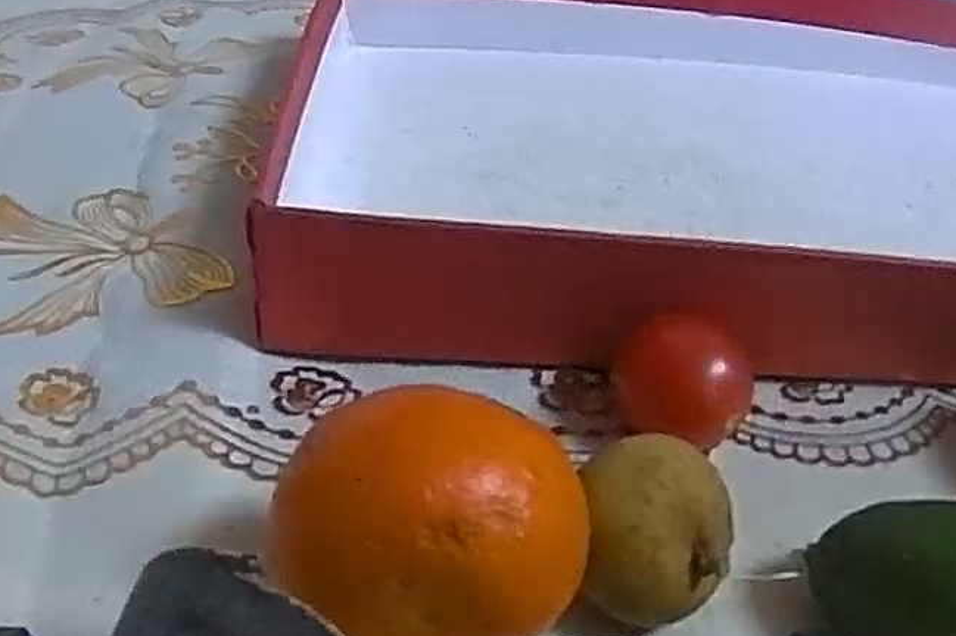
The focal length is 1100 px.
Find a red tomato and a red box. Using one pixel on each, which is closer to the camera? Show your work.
Red tomato: at (684, 382), depth ≈ 19.6 cm
Red box: at (520, 156), depth ≈ 30.2 cm
Compare the depths: 19.6 < 30.2
Closer to the camera: red tomato
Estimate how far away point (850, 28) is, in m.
0.359
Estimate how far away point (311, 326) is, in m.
0.222
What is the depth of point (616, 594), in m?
0.163
